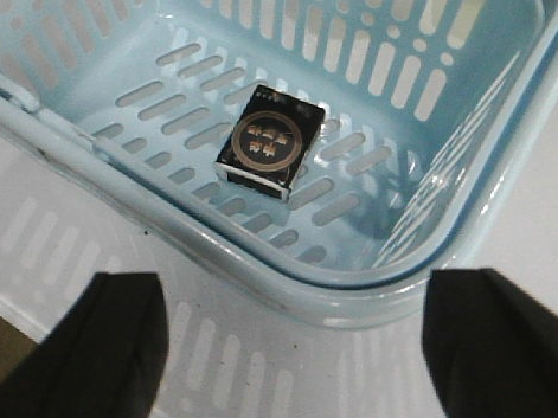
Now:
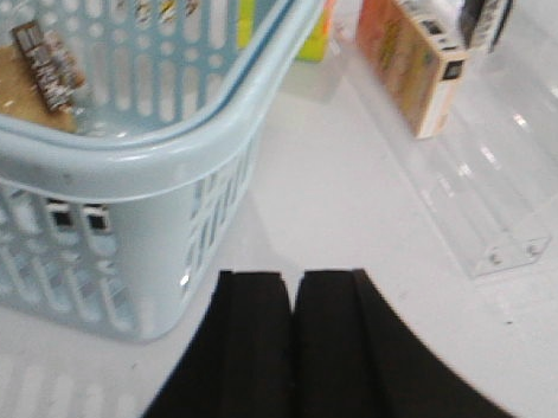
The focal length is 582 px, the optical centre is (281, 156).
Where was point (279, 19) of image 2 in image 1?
[522, 92]
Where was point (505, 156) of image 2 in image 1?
out of view
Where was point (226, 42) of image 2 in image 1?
[439, 30]
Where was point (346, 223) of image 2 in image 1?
[522, 237]
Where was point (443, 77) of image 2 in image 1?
out of view
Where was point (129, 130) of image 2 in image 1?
[307, 83]
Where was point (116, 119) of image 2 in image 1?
[296, 68]
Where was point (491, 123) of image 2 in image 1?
out of view
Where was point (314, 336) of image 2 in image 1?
on the gripper
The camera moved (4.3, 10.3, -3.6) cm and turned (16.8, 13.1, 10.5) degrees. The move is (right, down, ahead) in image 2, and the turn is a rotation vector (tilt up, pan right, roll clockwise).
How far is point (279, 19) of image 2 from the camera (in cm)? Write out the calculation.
Same point in image 1: (522, 92)
Lens distortion: small
Corrected for the turn = (522, 92) rotated by (-16.8, -13.1, -10.5) degrees = (378, 234)
Parallax in y = 234 - 19 = 215 px
Pixels from centre = 234 - 156 = 78 px
Depth = (focal length · move down - pixels from centre · move ahead) / parallax = (582 · 10.3 - 78 · (-3.6)) / 215 = (5994.6 - (-280.8)) / 215 = 6275.4 / 215 = 29.2 cm
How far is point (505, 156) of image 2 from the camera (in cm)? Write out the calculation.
Same point in image 1: out of view, so can't triangulate
Estimated depth ≈ 51.3 cm
